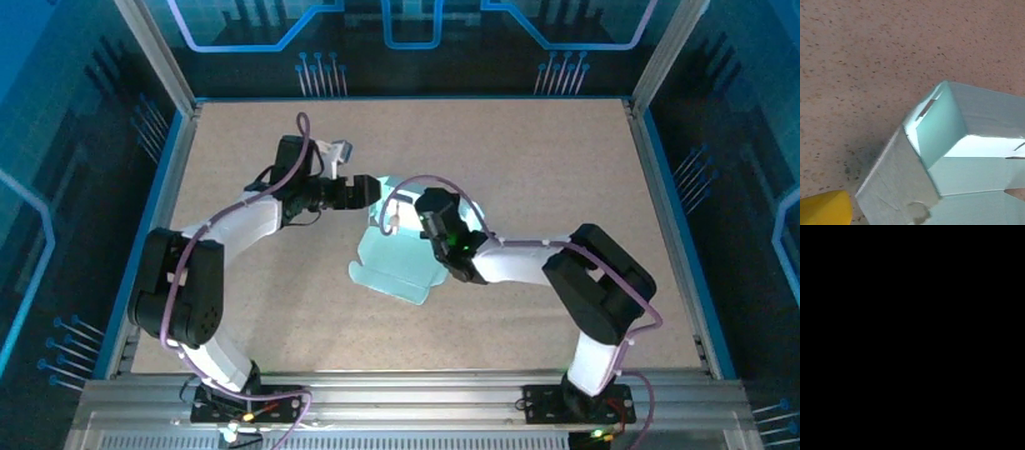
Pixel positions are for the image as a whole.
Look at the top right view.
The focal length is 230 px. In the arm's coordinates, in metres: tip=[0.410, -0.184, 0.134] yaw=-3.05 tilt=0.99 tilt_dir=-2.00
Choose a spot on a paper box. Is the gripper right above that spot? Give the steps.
Paper box: pixel (982, 175)
Where the gripper would land: (886, 204)
Error right in the picture ≈ 0.131 m
Error up in the picture ≈ 0.031 m
Picture right, in the arm's axes = (cos(yaw), sin(yaw)) = (cos(-3.05), sin(-3.05)) = (-0.996, -0.091)
Picture up, in the arm's axes = (-sin(yaw), cos(yaw)) = (0.091, -0.996)
Move = error right × picture right + error up × picture up = 0.131 × (-0.996, -0.091) + 0.031 × (0.091, -0.996) = (-0.128, -0.043) m
Goal = tip + move = (0.410, -0.184) + (-0.128, -0.043) = (0.282, -0.227) m
Distance to move = √((-0.128)² + (-0.043)²) = 0.135 m
Lined up (within 0.02 m)? 0.135 ≥ 0.02, so no
